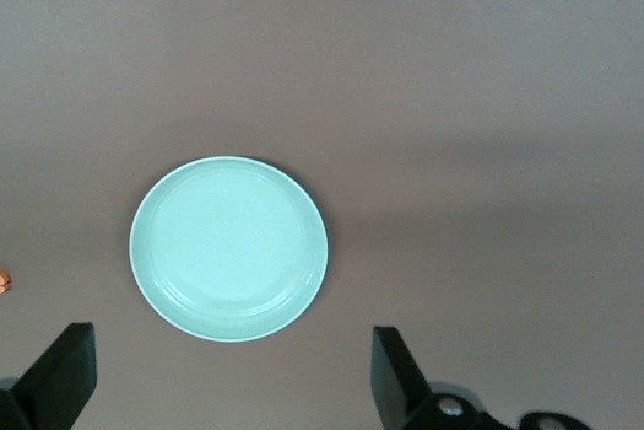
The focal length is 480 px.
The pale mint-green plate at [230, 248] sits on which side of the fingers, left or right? left
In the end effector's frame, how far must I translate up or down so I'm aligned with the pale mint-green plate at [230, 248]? 2.6 in down.
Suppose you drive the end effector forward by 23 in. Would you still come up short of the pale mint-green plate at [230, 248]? Nope.
